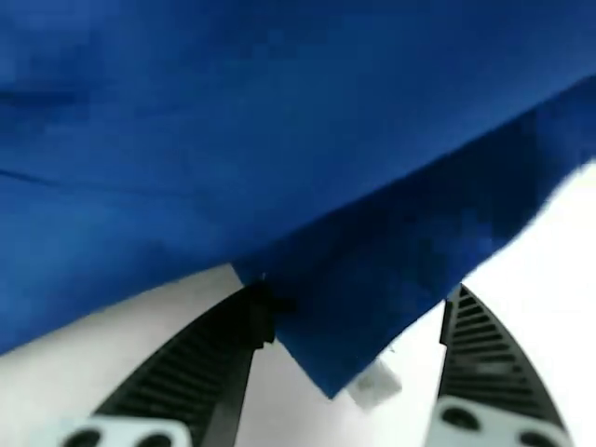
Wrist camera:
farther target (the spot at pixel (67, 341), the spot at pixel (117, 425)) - The spot at pixel (67, 341)
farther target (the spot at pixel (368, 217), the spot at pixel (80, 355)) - The spot at pixel (80, 355)
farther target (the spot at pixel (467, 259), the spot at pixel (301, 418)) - The spot at pixel (301, 418)
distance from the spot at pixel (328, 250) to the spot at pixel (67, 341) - 9.8 cm
